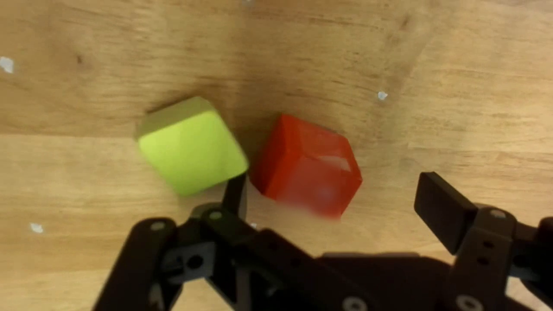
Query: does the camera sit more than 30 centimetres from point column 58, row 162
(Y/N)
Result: N.
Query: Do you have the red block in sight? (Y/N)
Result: Y.
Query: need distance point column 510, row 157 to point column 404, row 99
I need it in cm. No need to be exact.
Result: 9 centimetres.
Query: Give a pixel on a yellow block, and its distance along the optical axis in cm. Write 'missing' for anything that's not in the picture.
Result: column 194, row 149, 12 centimetres
